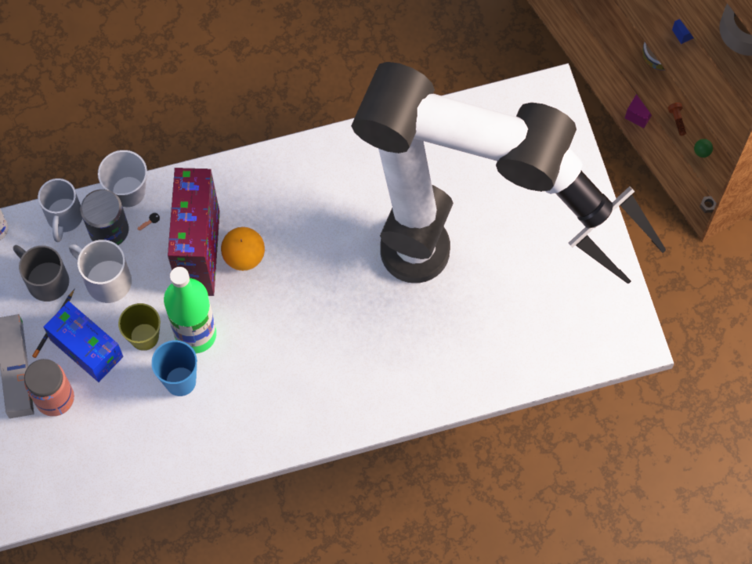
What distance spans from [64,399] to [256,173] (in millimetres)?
562

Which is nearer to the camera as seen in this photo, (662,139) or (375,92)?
(375,92)

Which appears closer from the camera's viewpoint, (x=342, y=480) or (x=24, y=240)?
(x=24, y=240)

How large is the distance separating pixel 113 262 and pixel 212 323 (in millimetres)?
249

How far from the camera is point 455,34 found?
436.4cm

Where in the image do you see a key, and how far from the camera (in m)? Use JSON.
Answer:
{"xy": [151, 219], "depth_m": 3.487}

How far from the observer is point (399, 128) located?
2884mm

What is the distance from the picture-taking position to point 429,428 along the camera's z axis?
335.4cm

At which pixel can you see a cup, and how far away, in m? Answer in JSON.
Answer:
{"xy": [124, 176], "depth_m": 3.512}

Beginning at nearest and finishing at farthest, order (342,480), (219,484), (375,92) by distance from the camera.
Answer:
1. (375,92)
2. (219,484)
3. (342,480)

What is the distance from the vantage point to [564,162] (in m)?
2.974

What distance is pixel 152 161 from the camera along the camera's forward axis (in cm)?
425.4

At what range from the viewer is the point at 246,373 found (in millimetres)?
3389

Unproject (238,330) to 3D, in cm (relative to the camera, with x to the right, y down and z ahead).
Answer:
(-24.8, 8.8, 341.6)

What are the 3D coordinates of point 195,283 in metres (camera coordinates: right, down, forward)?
(-0.306, 0.003, 3.216)

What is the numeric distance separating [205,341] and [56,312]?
11.36 inches

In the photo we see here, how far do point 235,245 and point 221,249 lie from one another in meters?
0.039

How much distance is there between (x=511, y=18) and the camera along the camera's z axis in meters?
4.378

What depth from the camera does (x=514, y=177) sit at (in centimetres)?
299.5
